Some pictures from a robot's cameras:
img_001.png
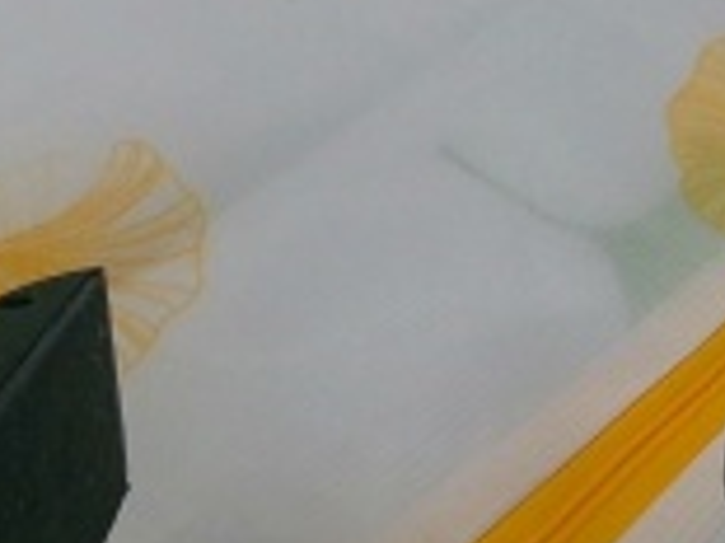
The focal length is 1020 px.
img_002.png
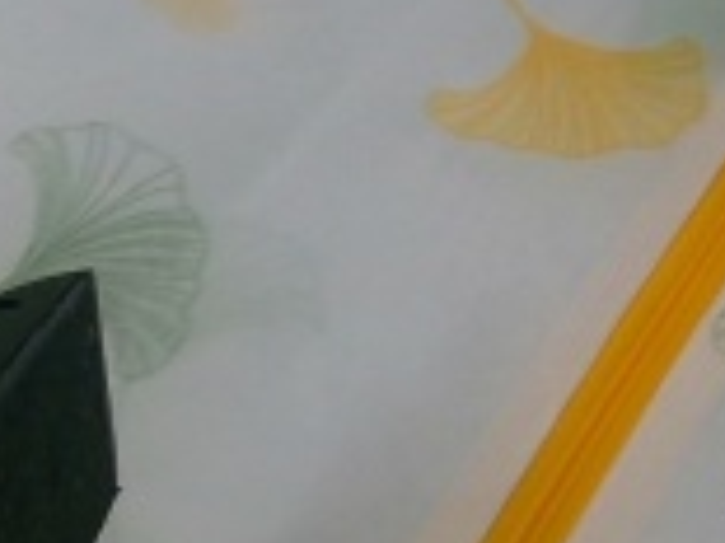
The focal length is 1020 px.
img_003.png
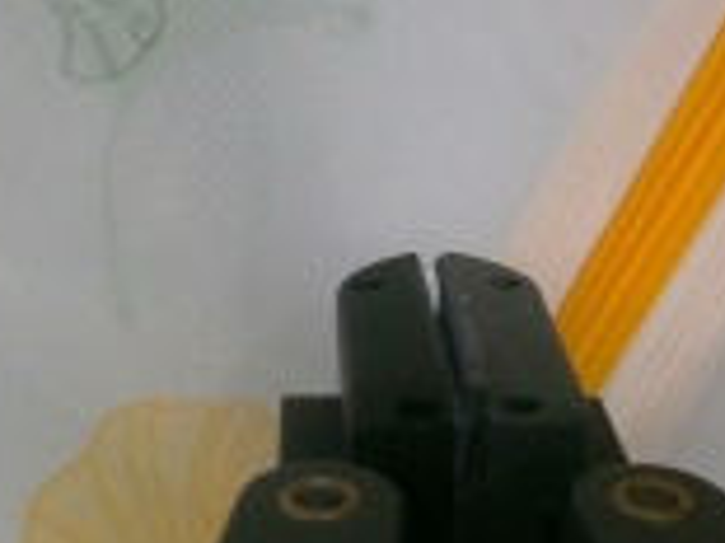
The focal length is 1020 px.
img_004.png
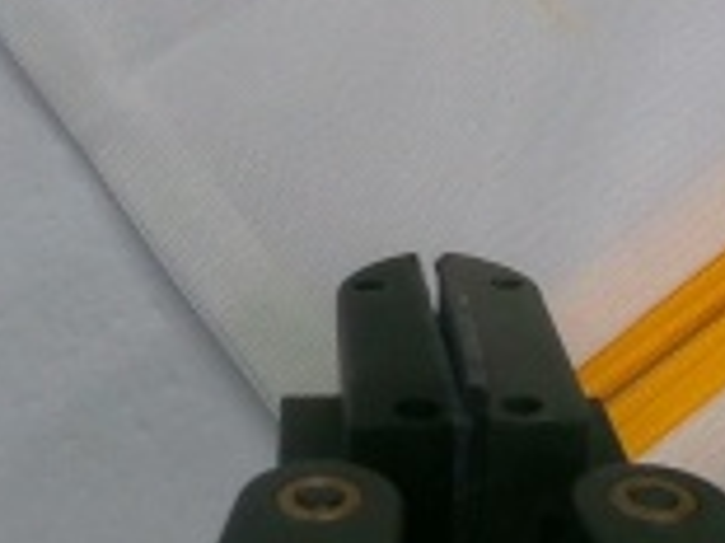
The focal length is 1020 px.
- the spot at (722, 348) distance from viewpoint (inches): 4.6
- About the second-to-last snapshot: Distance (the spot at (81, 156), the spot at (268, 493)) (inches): 2.5
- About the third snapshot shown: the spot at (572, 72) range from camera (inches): 4.8
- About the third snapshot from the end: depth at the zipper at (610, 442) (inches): 6.1
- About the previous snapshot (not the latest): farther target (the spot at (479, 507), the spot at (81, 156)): spot at (81, 156)
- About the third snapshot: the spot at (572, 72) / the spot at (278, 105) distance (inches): 1.4
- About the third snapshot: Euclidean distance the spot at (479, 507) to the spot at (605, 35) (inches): 2.7
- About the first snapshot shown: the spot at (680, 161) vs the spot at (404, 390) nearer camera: spot at (404, 390)
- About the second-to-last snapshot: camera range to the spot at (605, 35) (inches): 4.9
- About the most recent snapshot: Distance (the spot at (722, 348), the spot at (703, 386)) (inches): 0.2
